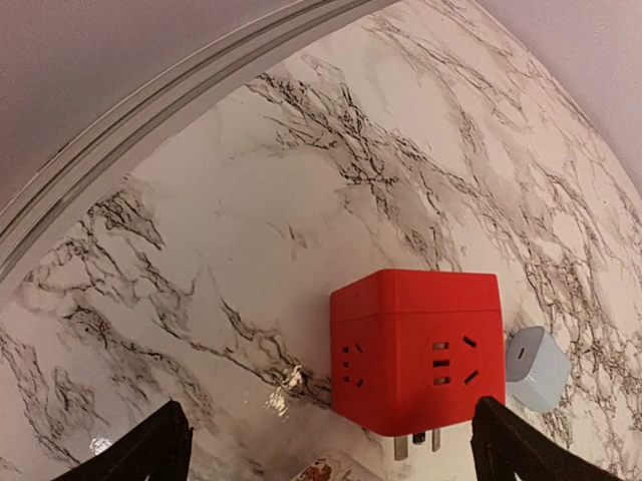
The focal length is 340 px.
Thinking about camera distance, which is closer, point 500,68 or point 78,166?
point 78,166

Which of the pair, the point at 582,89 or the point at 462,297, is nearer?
the point at 462,297

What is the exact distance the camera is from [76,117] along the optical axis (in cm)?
16.8

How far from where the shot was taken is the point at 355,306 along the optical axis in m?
0.135

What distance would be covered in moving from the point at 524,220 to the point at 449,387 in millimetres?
180

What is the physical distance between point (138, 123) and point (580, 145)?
44.1 cm

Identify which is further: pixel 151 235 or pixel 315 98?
pixel 315 98

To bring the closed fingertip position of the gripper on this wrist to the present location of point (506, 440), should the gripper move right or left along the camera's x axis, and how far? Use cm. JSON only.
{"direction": "right", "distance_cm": 4.6}

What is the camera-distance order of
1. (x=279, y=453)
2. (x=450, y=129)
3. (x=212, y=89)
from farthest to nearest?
(x=450, y=129) → (x=212, y=89) → (x=279, y=453)

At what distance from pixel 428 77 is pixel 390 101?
0.189ft

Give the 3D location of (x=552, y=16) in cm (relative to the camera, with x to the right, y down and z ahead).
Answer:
(28.9, -29.7, 29.9)

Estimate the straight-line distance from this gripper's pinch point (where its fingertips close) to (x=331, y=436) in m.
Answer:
0.068

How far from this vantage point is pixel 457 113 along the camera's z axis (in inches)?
9.57

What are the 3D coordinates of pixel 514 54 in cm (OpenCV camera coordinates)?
(22.6, -23.3, 32.2)

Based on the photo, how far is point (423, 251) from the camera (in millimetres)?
194

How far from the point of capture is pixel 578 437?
19.9cm

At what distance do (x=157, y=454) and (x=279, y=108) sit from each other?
184mm

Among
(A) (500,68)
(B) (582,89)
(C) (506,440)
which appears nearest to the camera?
(C) (506,440)

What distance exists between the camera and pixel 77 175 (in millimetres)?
149

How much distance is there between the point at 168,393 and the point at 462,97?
29.4cm

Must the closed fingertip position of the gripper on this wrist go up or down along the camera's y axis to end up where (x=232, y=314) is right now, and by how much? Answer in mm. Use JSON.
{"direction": "up", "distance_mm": 22}

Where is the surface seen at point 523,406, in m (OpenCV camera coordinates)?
(0.134, 0.109, 0.188)

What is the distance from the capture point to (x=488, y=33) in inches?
12.46

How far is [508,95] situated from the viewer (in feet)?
0.925

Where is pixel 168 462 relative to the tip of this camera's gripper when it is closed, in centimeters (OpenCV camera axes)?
(-4.8, 1.0, -1.5)

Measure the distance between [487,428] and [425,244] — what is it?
0.127 m

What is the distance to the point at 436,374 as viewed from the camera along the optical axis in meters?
0.110
